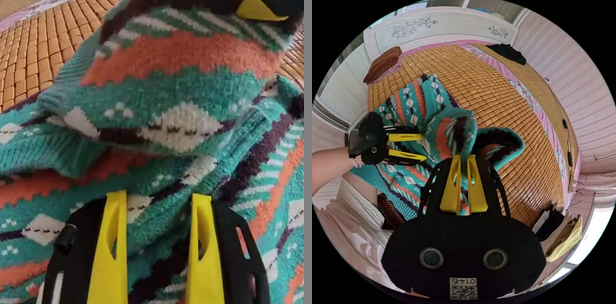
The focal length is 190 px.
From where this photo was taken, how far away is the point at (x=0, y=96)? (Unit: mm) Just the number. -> 312
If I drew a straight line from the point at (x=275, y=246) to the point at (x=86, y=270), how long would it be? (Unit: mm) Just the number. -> 174
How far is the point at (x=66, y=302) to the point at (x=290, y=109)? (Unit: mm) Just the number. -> 317
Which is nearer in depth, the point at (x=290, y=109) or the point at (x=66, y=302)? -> point at (x=66, y=302)
